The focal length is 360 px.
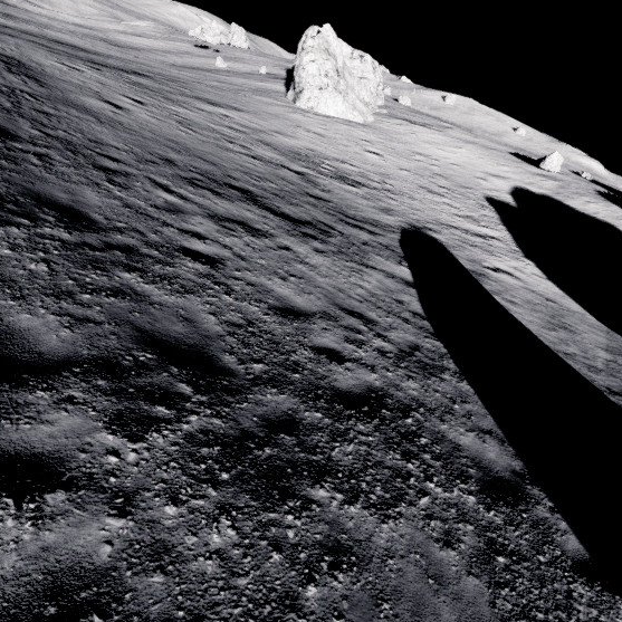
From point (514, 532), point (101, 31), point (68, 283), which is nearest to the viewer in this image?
point (514, 532)

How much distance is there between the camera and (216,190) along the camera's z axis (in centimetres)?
1084

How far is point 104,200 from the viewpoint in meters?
7.24

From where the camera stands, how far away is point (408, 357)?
275 inches

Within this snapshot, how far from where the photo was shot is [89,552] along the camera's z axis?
244 centimetres

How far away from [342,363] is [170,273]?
10.7ft

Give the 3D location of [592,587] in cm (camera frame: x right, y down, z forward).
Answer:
(302, 296, 398)

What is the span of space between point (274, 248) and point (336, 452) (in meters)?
5.88

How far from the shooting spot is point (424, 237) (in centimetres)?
1637

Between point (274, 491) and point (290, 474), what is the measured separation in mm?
291

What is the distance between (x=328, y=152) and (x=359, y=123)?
43.7 feet

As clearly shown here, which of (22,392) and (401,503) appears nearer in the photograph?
(22,392)

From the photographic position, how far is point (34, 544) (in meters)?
2.36

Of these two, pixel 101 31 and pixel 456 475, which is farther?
pixel 101 31

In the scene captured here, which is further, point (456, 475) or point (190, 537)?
point (456, 475)

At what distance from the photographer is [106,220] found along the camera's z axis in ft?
21.5

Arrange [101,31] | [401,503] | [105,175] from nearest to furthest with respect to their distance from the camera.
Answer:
[401,503] → [105,175] → [101,31]

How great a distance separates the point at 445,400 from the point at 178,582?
4.85 metres

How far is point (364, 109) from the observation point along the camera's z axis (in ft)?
119

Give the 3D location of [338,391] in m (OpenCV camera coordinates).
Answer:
(0.41, 1.15, 5.26)

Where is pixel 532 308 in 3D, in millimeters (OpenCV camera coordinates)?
(8431, -115, 13623)

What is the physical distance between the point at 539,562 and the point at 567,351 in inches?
362

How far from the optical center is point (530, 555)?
4.04m
